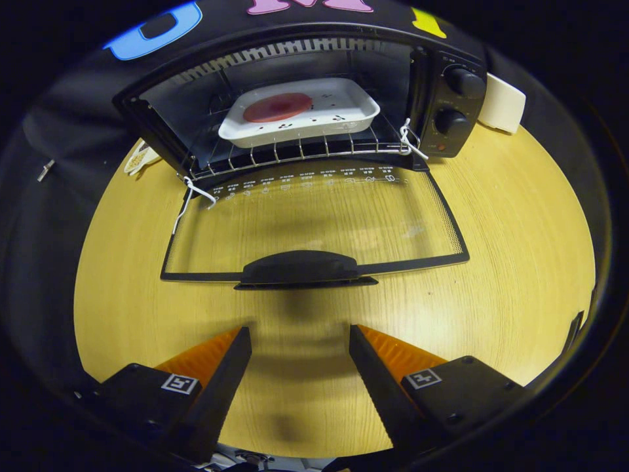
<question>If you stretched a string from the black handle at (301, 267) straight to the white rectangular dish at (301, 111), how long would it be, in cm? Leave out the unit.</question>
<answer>18.2</answer>
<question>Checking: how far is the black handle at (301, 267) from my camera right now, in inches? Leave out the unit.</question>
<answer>6.4</answer>
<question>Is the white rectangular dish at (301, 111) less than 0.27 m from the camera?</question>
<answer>yes</answer>
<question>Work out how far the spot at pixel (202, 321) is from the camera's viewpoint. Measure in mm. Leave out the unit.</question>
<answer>188</answer>
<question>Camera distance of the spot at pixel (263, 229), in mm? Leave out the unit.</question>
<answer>222</answer>
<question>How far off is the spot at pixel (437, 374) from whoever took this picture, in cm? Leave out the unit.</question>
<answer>6.2</answer>
